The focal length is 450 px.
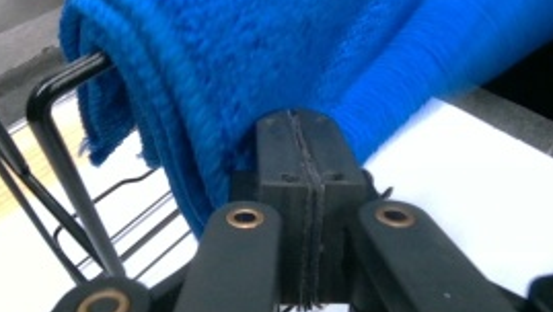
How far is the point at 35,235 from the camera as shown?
13.31 inches

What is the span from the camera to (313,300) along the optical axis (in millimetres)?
82

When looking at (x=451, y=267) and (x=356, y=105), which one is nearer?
(x=451, y=267)

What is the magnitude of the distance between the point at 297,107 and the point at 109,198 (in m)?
0.29

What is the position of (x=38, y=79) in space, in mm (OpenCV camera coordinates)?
(-738, -237, 1315)

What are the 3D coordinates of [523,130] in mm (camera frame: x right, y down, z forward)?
(632, -68, 1187)

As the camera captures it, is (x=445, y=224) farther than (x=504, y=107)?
No

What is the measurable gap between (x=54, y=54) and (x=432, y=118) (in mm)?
1321

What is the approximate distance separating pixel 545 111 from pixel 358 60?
1243 millimetres

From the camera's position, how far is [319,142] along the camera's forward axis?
0.09 metres

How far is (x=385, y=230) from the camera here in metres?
0.07

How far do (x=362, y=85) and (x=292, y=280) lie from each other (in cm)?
7.0

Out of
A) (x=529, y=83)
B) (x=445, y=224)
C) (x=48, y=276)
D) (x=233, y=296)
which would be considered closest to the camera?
(x=233, y=296)

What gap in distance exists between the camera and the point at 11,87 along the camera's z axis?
127.9cm

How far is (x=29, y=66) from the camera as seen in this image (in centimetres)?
134.6

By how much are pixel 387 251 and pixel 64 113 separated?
444 millimetres

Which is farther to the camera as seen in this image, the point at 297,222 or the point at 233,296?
the point at 297,222

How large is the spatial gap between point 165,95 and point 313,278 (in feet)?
0.17

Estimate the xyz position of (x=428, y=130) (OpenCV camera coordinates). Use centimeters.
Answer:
(14.8, -2.6, 44.7)

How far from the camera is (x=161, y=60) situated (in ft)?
0.31

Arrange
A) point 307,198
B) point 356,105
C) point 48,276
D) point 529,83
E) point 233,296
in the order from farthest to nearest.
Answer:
point 529,83 > point 48,276 > point 356,105 > point 307,198 > point 233,296

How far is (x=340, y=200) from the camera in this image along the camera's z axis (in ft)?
0.25

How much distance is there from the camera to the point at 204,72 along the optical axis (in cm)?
10.1
